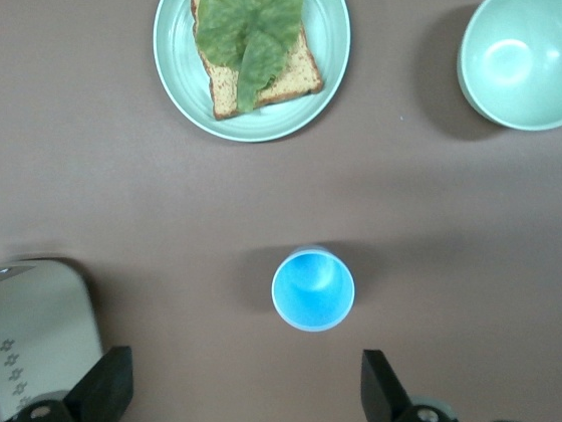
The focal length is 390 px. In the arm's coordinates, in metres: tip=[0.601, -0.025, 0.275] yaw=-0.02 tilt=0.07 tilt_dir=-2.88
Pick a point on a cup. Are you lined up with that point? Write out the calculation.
Cup: at (312, 288)
Spot straight below the gripper: (281, 251)
Gap right in the picture ≈ 0.035 m
Gap up in the picture ≈ -0.043 m
Picture right, in the arm's axes = (cos(yaw), sin(yaw)) = (cos(-0.02), sin(-0.02)) = (1.000, -0.020)
Picture up, in the arm's axes = (-sin(yaw), cos(yaw)) = (0.020, 1.000)
Move = gap right × picture right + gap up × picture up = 0.035 × (1.000, -0.020) + (-0.043) × (0.020, 1.000) = (0.034, -0.044) m
New position = tip + move = (0.601, -0.025) + (0.034, -0.044) = (0.635, -0.069) m
Length of the move = √(0.034² + (-0.044)²) = 0.056 m
Lined up (within 0.02 m)? 0.056 ≥ 0.02, so no
